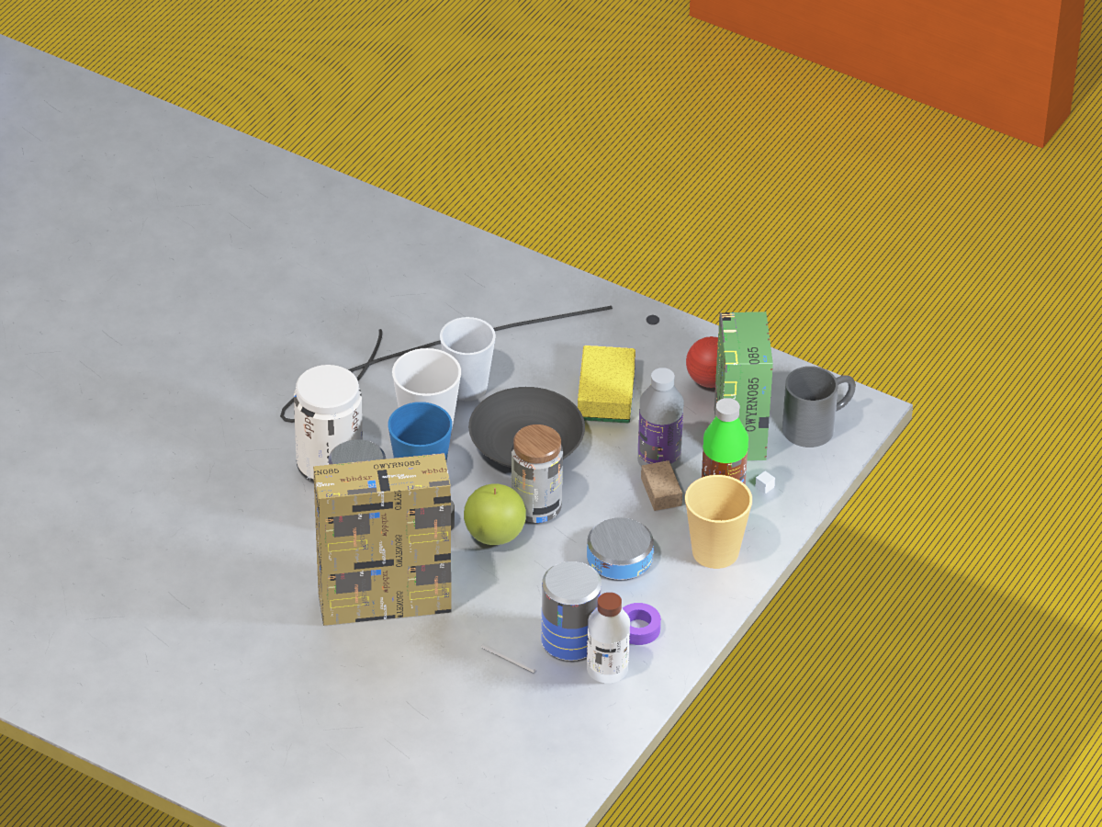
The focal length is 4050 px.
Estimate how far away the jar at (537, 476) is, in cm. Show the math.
True span ≈ 13.1 cm
Opposite edges: (537, 424), (537, 522)
Apparent span = 522 − 424 = 98 px
Distance = focal length × true span ÷ apparent span = 4050 × 13.1 ÷ 98 = 541.4 cm
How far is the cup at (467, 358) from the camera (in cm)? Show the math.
True span ≈ 11.0 cm
Opposite edges: (467, 317), (467, 400)
Apparent span = 400 − 317 = 83 px
Distance = focal length × true span ÷ apparent span = 4050 × 11.0 ÷ 83 = 536.7 cm
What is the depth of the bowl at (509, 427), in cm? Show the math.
True span ≈ 15.3 cm
Opposite edges: (469, 434), (582, 416)
Apparent span = √((582 − 469)² + (434 − 416)²) = 114 px
Distance = focal length × true span ÷ apparent span = 4050 × 15.3 ÷ 114 = 543.6 cm
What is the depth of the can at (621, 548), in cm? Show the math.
True span ≈ 8.4 cm
Opposite edges: (587, 548), (653, 548)
Apparent span = 653 − 587 = 66 px
Distance = focal length × true span ÷ apparent span = 4050 × 8.4 ÷ 66 = 515.5 cm
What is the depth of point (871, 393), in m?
5.432
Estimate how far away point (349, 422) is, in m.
5.223
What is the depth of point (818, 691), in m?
6.194
